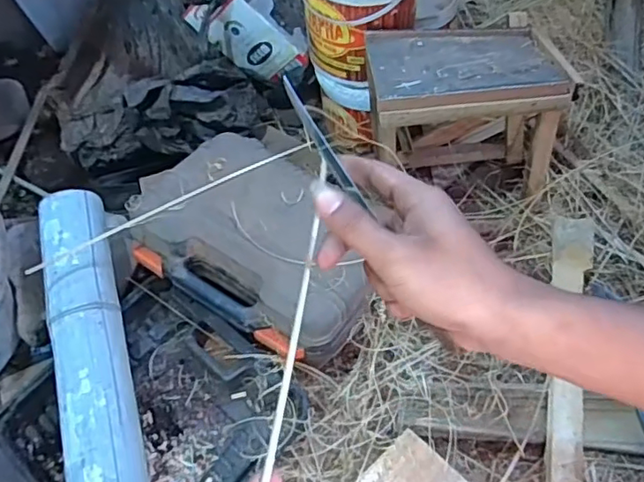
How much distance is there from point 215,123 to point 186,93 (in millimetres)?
67

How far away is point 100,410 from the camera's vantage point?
685 millimetres

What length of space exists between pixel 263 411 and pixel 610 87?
734 millimetres

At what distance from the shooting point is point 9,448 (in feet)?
2.50

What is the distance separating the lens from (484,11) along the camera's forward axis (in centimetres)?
109.2

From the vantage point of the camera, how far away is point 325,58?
2.955ft

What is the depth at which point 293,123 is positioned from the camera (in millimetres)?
1169

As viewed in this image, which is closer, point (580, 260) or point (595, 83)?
point (580, 260)

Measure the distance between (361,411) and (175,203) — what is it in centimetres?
37.1

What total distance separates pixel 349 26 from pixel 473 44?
7.22 inches

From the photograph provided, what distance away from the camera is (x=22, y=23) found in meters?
1.36

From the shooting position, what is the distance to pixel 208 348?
81.2 centimetres

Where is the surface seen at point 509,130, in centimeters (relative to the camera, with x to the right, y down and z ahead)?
(31.8, -18.7, 90.8)

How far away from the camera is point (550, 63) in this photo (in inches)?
28.51

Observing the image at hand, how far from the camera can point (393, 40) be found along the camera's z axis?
79.0cm

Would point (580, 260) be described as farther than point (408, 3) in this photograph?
No

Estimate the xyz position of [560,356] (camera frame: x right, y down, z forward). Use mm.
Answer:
(127, 60, 288)

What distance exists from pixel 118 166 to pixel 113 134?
0.06m

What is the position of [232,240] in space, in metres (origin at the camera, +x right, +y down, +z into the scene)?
(-0.111, -0.004, 0.773)

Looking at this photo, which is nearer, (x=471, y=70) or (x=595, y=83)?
(x=471, y=70)

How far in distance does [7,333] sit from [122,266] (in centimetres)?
17.8
